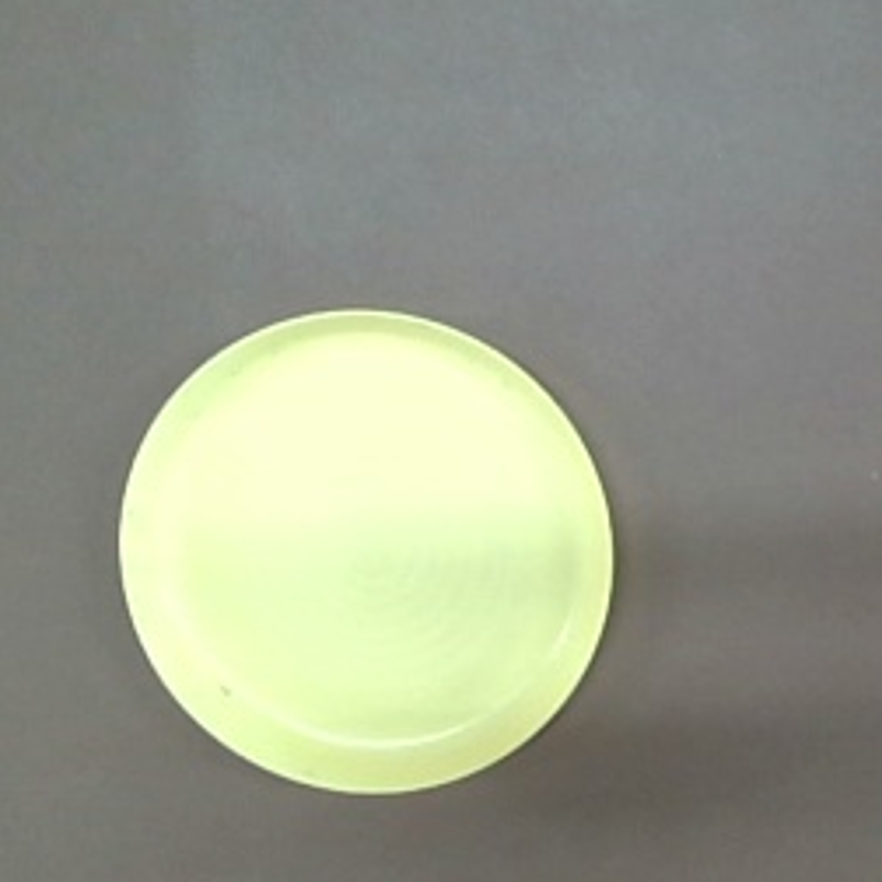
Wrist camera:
What does the yellow plate seen at (365, 526) measure across? Measure in cm. Digits only.
Answer: 18.6
Find the depth of the yellow plate seen at (365, 526). Measure in cm. Digits only.
Answer: 52.3
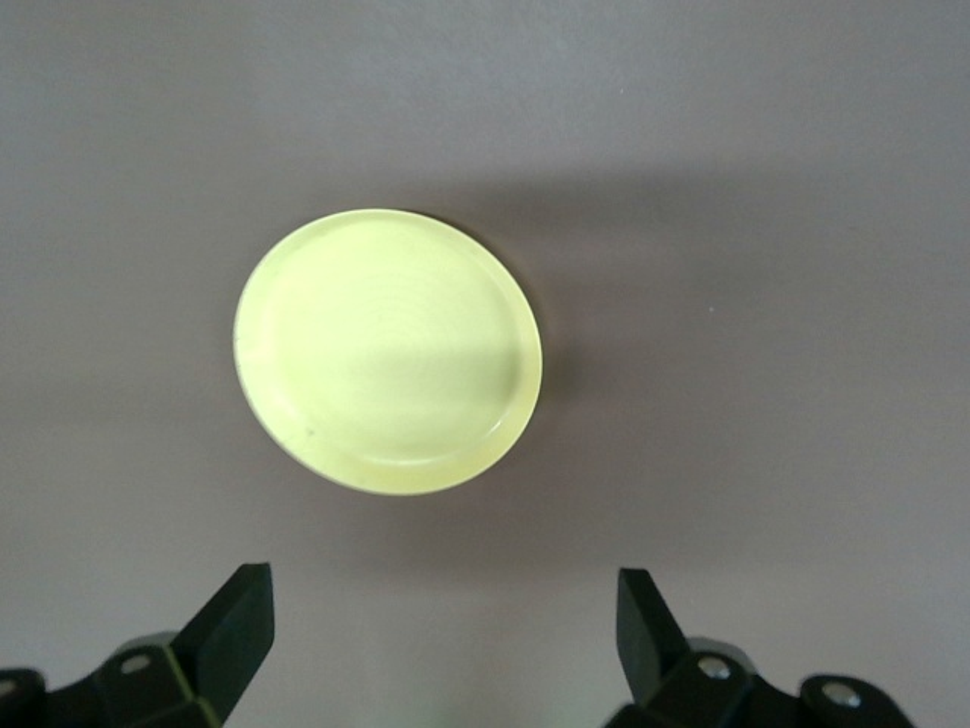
Find the depth of the yellow plate seen at (388, 352). Measure in cm. Digits only.
Answer: 36.7
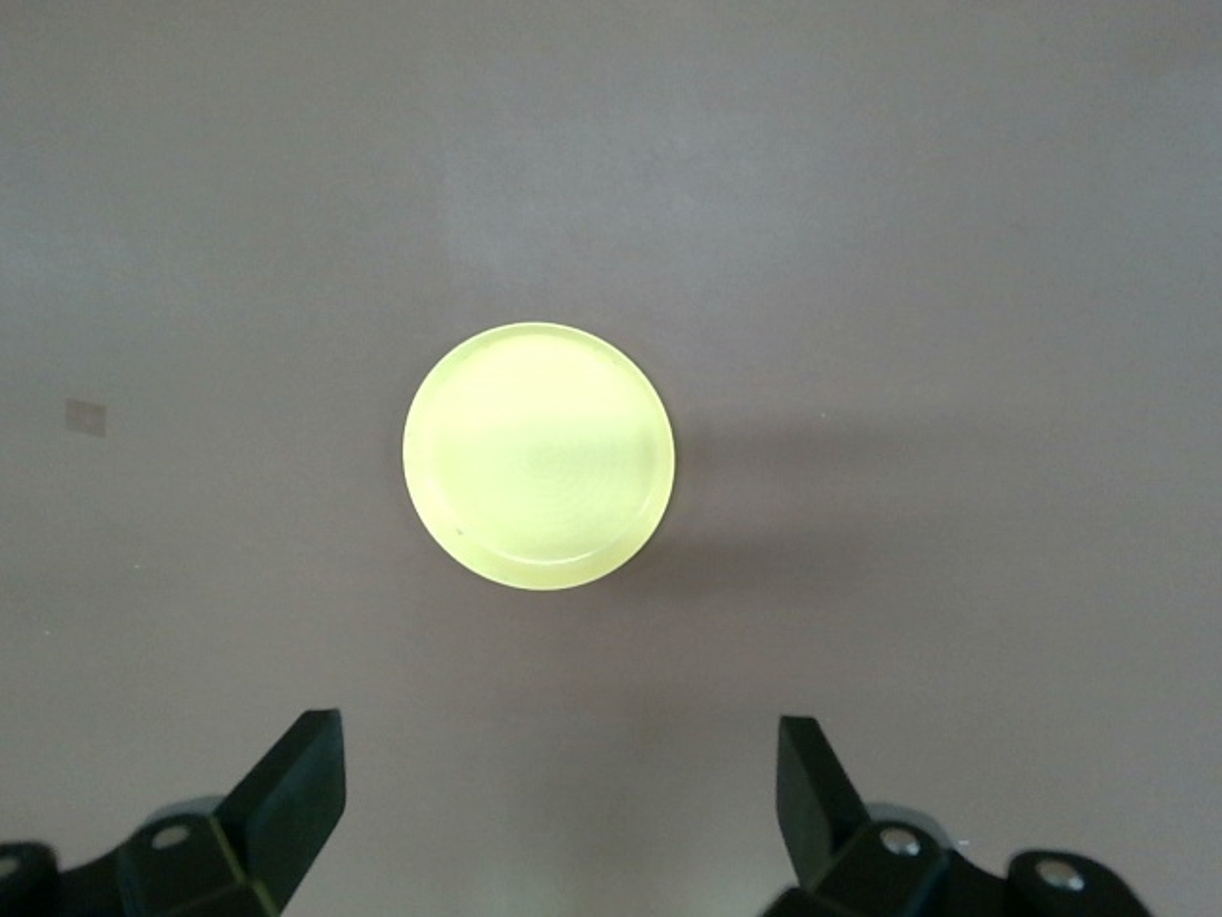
Find the depth of the yellow plate seen at (537, 434). Measure in cm. Digits only.
Answer: 51.3
